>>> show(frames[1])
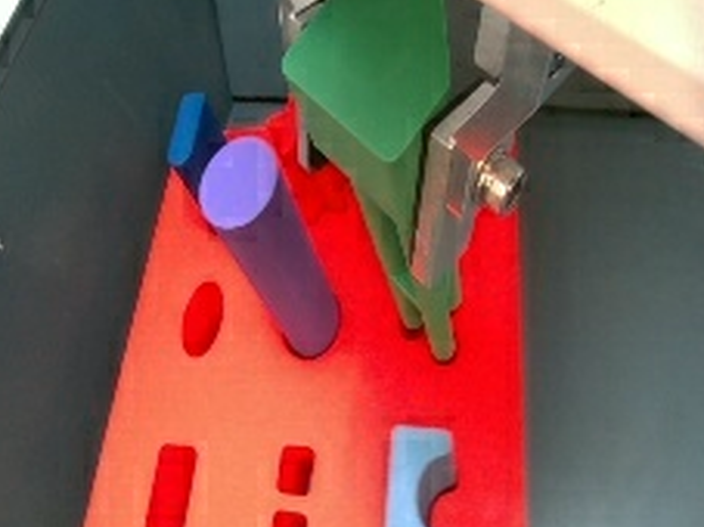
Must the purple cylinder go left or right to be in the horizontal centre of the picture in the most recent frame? Right
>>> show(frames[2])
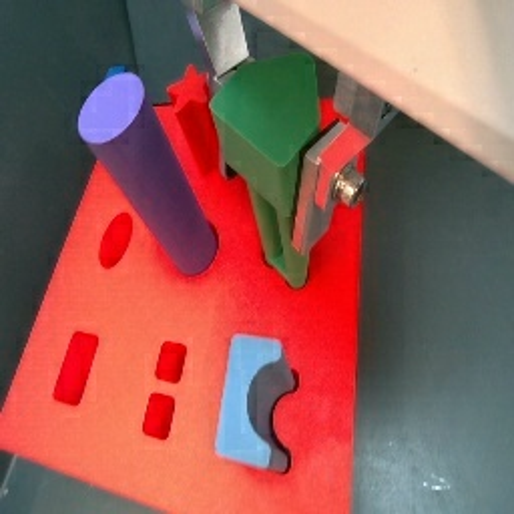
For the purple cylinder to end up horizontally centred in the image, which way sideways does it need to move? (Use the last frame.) Right
